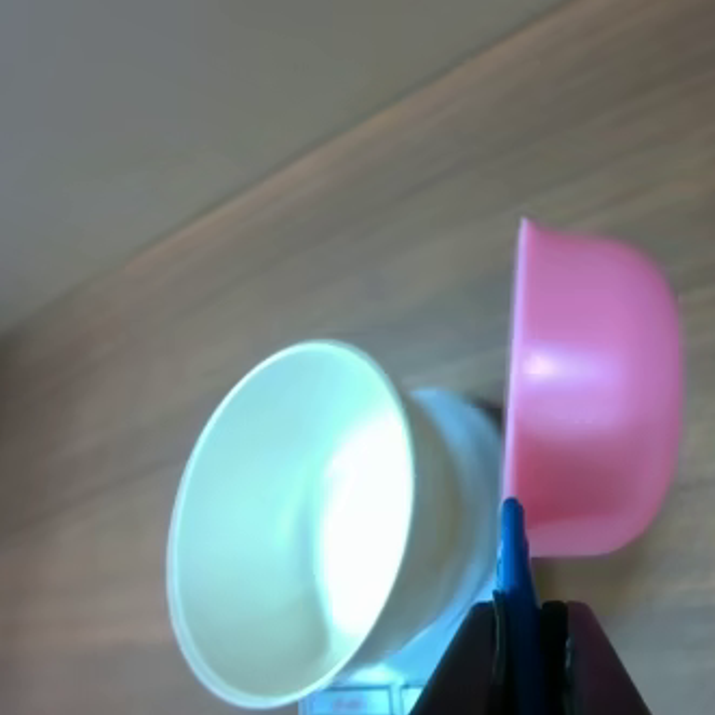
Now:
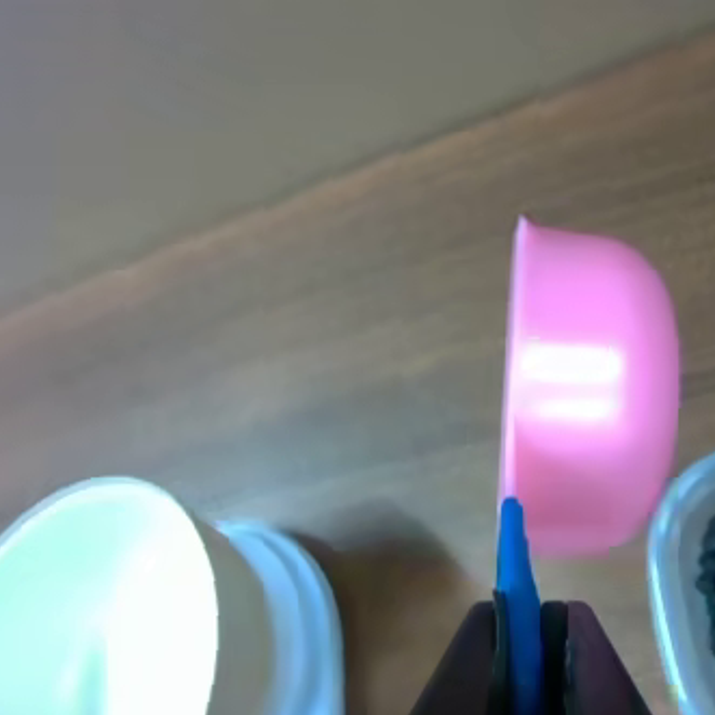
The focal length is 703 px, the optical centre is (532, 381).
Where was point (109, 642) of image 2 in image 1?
[314, 498]
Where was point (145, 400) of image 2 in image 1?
[326, 286]
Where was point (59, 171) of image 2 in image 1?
[233, 68]
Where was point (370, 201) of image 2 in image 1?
[527, 66]
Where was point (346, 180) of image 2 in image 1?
[501, 47]
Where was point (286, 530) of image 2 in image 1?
[463, 399]
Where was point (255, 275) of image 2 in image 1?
[418, 156]
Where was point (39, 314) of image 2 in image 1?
[228, 215]
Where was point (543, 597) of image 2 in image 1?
out of view
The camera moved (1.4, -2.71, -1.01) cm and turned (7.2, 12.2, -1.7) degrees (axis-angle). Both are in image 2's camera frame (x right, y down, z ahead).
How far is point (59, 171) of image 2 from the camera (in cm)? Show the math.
Match in image 1: (233, 68)
Lens distortion: small
With the camera's turn undone = (233, 68) rotated by (-7.2, -12.2, 1.7) degrees = (66, 127)
Parallax in y = 127 − 171 = -44 px
Pixels from centre = 127 − 381 = -254 px
Depth = (focal length × move down − pixels from centre × move ahead) / parallax = (703 × (-2.71) − (-254) × (-1.01)) / (-44) = (-1905.13 − 256.54) / (-44) = -2161.67 / (-44) = 49.1 cm
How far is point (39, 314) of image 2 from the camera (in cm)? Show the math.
Match in image 1: (228, 215)
Lens distortion: small
With the camera's turn undone = (228, 215) rotated by (-7.2, -12.2, 1.7) degrees = (44, 279)
Parallax in y = 279 − 314 = -35 px
Pixels from centre = 279 − 381 = -102 px
Depth = (focal length × move down − pixels from centre × move ahead) / parallax = (703 × (-2.71) − (-102) × (-1.01)) / (-35) = (-1905.13 − 103.02) / (-35) = -2008.15 / (-35) = 57.4 cm
